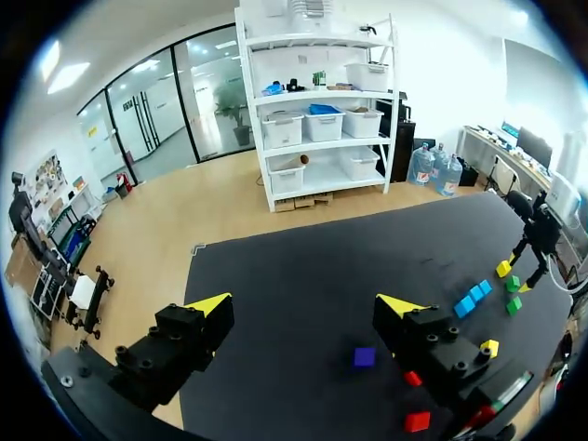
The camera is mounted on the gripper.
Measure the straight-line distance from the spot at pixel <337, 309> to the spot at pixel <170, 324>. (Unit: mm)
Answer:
~306 mm
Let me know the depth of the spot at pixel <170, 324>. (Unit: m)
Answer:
~0.063 m
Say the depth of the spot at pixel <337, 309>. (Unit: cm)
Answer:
~31.6 cm
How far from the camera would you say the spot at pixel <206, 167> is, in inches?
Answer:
~108.4 in
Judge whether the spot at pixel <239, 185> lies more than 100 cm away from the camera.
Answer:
yes
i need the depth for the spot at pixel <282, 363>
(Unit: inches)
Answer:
~9.9 in
